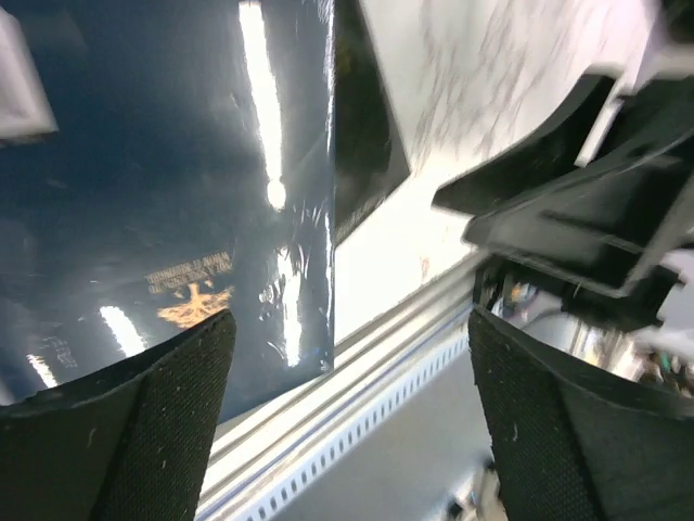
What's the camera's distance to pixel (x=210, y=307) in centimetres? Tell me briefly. Approximately 19.0cm.
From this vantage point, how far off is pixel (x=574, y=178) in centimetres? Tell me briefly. Its depth is about 18.8cm.
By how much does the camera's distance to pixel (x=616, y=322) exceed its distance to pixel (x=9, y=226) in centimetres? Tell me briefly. Roughly 28.1cm farther from the camera.
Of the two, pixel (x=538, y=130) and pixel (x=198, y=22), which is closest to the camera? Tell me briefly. I'd say pixel (x=198, y=22).
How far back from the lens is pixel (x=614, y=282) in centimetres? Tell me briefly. I'd estimate 20.1cm.
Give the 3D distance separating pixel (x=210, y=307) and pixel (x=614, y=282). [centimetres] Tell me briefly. That's roughly 18.9cm.
